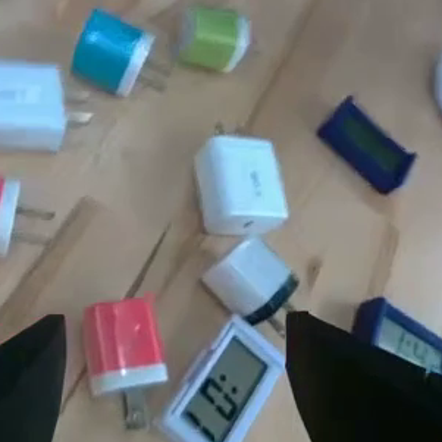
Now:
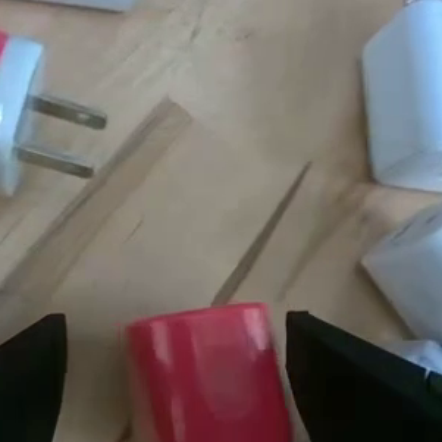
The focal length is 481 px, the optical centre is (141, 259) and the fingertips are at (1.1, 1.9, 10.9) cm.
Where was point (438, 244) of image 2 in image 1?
[229, 262]
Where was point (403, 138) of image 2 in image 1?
[215, 209]
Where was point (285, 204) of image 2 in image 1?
[157, 249]
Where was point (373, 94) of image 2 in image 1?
[201, 185]
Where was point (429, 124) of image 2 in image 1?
[224, 201]
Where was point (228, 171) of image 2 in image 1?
[123, 233]
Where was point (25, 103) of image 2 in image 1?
[15, 212]
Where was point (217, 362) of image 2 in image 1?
[125, 323]
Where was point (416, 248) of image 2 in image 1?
[220, 266]
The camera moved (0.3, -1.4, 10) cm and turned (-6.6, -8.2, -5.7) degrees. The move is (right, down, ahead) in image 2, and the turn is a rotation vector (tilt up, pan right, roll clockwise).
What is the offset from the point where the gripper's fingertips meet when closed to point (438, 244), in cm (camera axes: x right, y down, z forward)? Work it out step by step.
Match in image 1: (229, 262)
Lens distortion: small
Corrected for the turn = (229, 262) rotated by (6.6, 8.2, 5.7) degrees = (305, 218)
Parallax in x = 305 - 438 = -133 px
Pixels from centre = 305 - 141 = 164 px
Depth = (focal length * move right - pixels from centre * move ahead) / parallax = (481 * 0.3 - 164 * 10) / (-133) = (144.3 - 1640) / (-133) = -1495.7 / (-133) = 11.2 cm
Right of the camera = (x - centre x) * depth / focal length = (438 - 141) * 11.2 / 481 = 6.9 cm
Down from the camera = (y - centre y) * depth / focal length = (244 - 259) * 11.2 / 481 = -0.3 cm
Offset = (right, down, depth) - fingertips = (6.9, -0.3, 11.2) - (1.1, 1.9, 10.9) = (5.8, -2.2, 0.3) cm
Between the fingers? no
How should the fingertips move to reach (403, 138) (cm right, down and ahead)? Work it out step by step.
Match in image 1: (215, 209)
Lens distortion: small
Corrected for the turn = (215, 209) rotated by (6.6, 8.2, 5.7) degrees = (297, 161)
Parallax in x = 297 - 403 = -106 px
Pixels from centre = 297 - 141 = 156 px
Depth = (focal length * move right - pixels from centre * move ahead) / parallax = (481 * 0.3 - 156 * 10) / (-106) = (144.3 - 1560) / (-106) = -1415.7 / (-106) = 13.4 cm
Right of the camera = (x - centre x) * depth / focal length = (403 - 141) * 13.4 / 481 = 7.3 cm
Down from the camera = (y - centre y) * depth / focal length = (138 - 259) * 13.4 / 481 = -3.4 cm
Offset = (right, down, depth) - fingertips = (7.3, -3.4, 13.4) - (1.1, 1.9, 10.9) = (6.2, -5.3, 2.5) cm
Between the fingers? no
